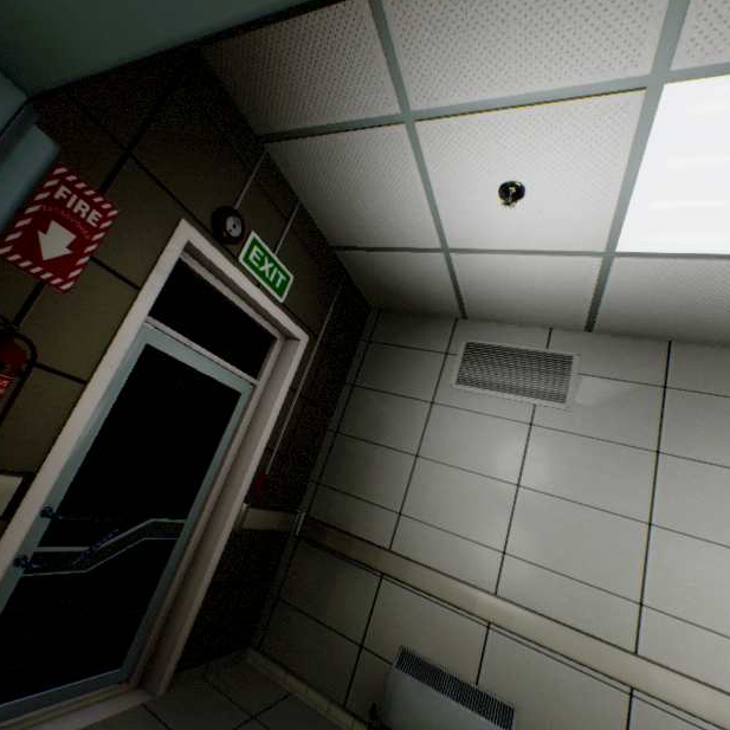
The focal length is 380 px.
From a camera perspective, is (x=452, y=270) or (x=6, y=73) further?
(x=452, y=270)

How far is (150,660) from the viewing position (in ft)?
7.77

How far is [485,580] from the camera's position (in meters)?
2.67

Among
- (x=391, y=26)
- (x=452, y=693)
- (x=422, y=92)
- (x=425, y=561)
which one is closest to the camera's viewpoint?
(x=391, y=26)

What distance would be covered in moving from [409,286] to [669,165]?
6.26ft

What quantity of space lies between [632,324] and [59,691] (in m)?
4.19

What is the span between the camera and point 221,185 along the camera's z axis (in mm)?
2175

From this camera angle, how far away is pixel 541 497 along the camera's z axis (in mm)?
2753

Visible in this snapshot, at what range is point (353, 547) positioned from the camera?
10.0 feet

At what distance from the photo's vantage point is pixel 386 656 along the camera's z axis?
2706mm

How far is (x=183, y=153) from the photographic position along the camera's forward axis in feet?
6.40

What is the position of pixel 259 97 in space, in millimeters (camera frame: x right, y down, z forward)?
(-564, -1433, 2052)

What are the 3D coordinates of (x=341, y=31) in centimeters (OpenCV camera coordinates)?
(-10, -141, 162)

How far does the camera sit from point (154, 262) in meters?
1.90

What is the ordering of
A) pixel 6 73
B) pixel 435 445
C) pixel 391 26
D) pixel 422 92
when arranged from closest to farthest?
pixel 6 73 → pixel 391 26 → pixel 422 92 → pixel 435 445

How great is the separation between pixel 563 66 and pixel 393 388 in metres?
2.53

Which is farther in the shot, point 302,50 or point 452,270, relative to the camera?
point 452,270

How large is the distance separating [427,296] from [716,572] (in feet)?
8.75

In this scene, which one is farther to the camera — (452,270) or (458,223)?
(452,270)

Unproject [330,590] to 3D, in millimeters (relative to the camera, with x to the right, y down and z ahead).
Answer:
(-275, 1824, 3026)

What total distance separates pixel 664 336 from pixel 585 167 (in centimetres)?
170

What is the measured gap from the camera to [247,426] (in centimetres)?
283

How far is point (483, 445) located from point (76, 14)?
307 centimetres
